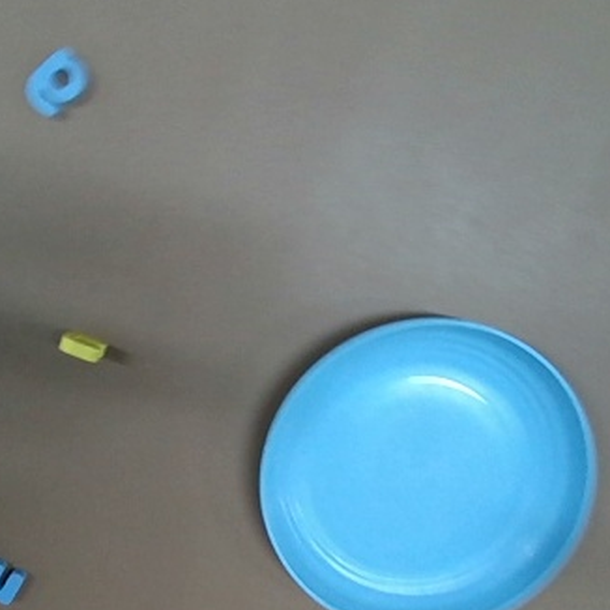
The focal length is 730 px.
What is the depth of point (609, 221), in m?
0.419
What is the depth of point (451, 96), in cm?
40.3
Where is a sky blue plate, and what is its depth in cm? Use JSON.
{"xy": [429, 468], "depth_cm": 44.4}
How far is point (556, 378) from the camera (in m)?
0.413
